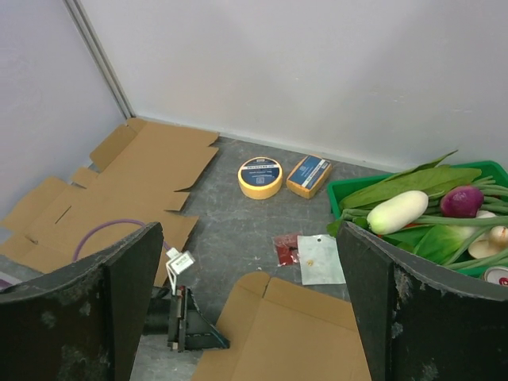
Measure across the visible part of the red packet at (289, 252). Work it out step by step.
Actual size ≈ 6.8 cm
Edge pixels: (286, 234), (291, 264)
Size in pixels = √((291 - 286)² + (264 - 234)²) = 30 px
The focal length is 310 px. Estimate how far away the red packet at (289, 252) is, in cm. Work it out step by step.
Depth = focal length · actual size / size in pixels = 310 · 6.8 / 30 = 70.3 cm
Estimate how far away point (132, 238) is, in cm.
12.1
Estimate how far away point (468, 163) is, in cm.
66.9
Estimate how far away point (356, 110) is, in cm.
71.7
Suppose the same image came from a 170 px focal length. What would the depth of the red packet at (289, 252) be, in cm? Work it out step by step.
Depth = focal length · actual size / size in pixels = 170 · 6.8 / 30 = 38.5 cm
